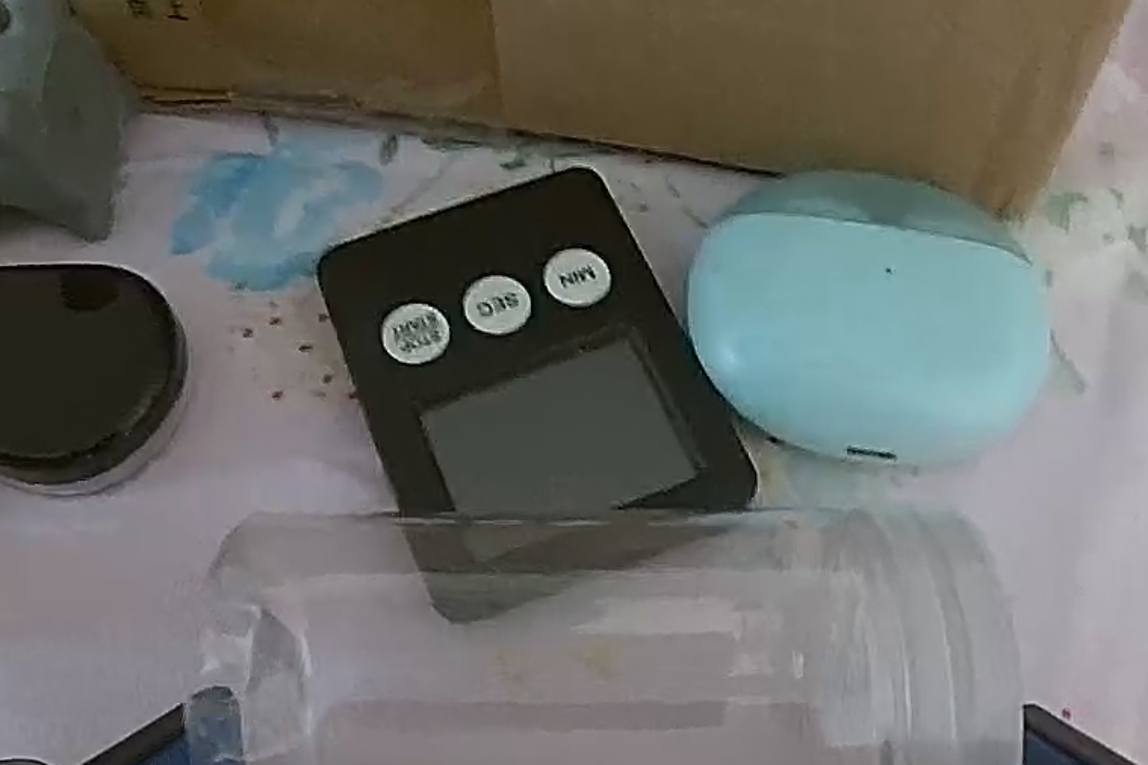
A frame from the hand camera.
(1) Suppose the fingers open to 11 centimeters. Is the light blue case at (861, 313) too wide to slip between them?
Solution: No.
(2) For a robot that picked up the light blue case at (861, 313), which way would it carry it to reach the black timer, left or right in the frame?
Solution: left
